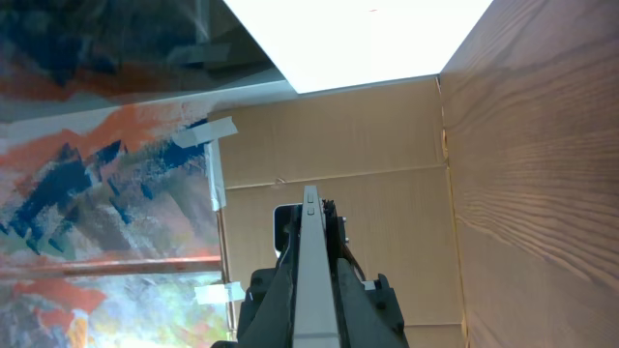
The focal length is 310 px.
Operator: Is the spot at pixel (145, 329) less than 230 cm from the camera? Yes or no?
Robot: Yes
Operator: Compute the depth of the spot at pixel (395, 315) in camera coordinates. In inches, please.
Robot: Approximately 7 in.
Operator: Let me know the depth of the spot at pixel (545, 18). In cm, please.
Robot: 33 cm from the camera.
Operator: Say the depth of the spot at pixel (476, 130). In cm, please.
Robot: 55 cm.
